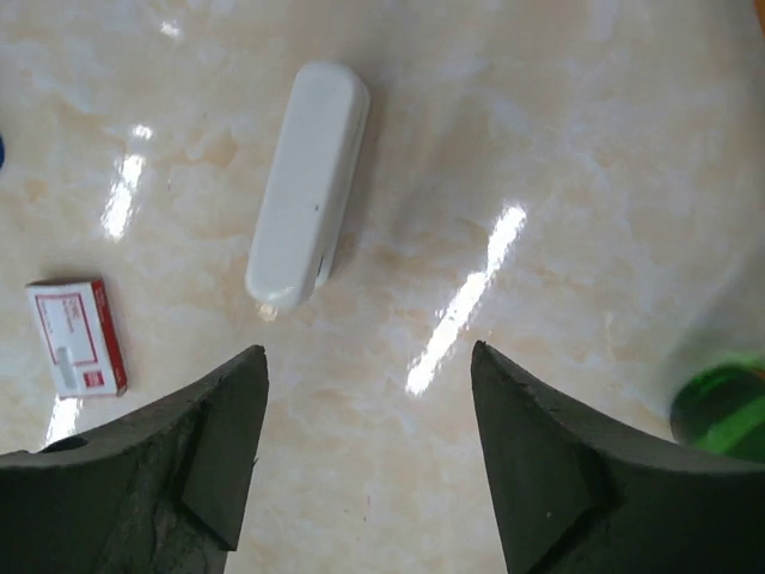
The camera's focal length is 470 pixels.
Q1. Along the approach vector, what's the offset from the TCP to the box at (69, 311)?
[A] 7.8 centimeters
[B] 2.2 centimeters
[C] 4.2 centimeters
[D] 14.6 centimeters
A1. A

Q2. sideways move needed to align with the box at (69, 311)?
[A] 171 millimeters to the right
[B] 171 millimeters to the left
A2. B

